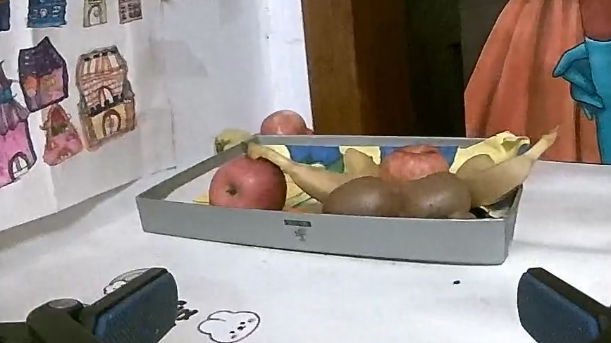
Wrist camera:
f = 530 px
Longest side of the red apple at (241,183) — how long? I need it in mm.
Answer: Best guess, 70 mm.
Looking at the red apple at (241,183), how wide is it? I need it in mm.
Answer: I'd say 45 mm.
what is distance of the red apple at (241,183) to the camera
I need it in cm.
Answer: The red apple at (241,183) sits about 45.3 cm away.
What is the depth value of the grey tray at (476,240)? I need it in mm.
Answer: The camera is 377 mm from the grey tray at (476,240).
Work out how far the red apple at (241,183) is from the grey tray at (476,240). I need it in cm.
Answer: It's about 20.5 cm.
